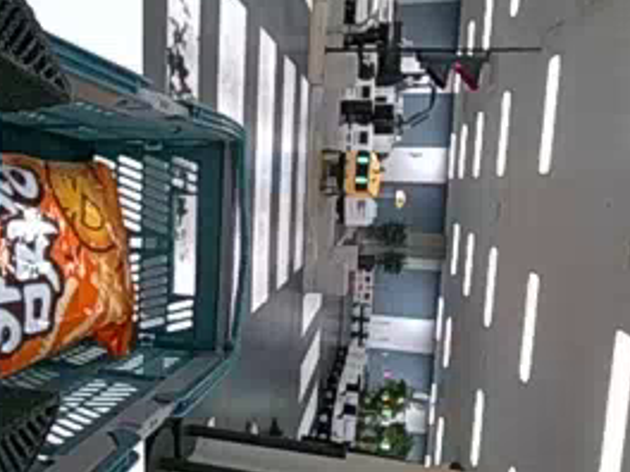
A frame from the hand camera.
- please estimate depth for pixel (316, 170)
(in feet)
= 23.7
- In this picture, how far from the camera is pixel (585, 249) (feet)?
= 16.8
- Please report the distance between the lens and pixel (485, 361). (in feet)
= 26.0
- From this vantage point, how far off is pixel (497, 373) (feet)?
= 25.1
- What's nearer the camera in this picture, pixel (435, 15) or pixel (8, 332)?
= pixel (8, 332)
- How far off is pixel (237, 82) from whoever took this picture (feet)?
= 10.8
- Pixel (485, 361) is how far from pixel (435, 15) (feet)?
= 21.0
